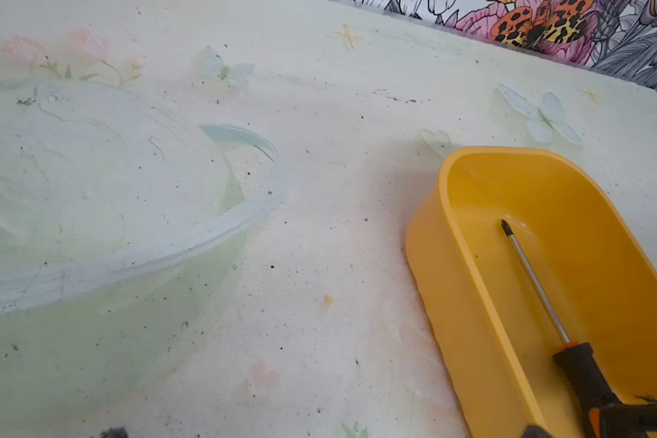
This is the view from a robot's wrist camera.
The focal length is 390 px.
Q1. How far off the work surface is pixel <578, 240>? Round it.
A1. Its height is 4 cm.

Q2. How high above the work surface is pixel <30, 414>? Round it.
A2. Its height is 0 cm.

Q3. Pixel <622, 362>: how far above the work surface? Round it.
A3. Its height is 2 cm.

